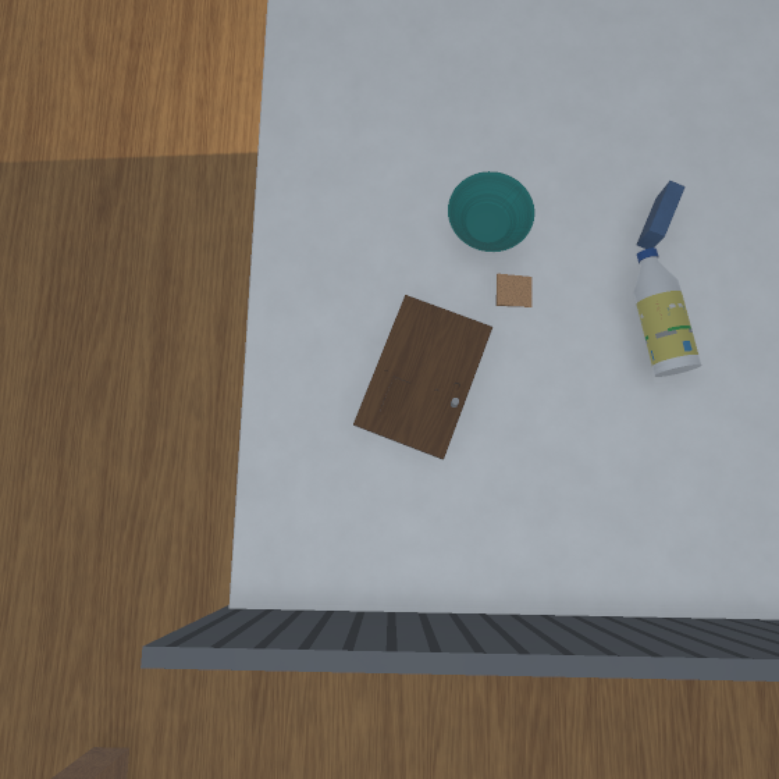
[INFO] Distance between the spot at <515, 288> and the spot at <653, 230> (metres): 0.220
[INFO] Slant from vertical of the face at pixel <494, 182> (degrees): 38
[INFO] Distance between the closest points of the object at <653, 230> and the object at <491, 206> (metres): 0.172
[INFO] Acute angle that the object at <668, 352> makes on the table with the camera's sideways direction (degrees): 80
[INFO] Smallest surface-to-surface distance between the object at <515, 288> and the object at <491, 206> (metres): 0.039
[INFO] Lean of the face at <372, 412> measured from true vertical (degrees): 89
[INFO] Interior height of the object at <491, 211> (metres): 0.040
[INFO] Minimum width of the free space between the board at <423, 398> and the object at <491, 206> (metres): 0.100
